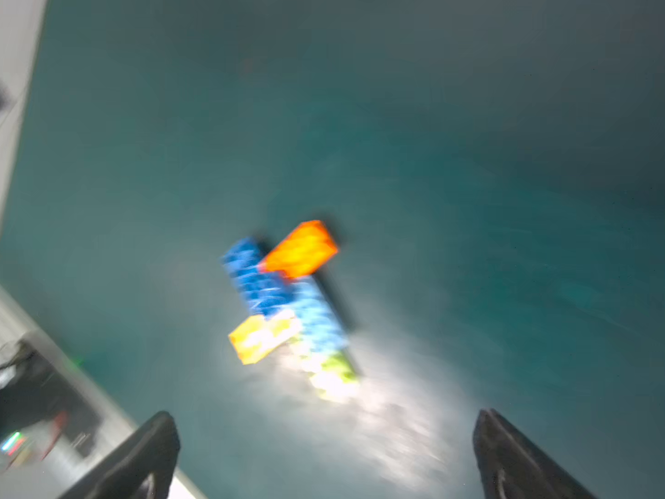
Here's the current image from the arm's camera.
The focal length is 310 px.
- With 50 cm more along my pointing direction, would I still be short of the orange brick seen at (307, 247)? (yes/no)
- no
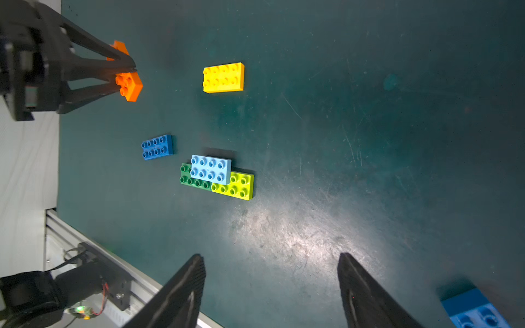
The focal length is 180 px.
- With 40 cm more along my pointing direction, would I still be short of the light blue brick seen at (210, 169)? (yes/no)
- no
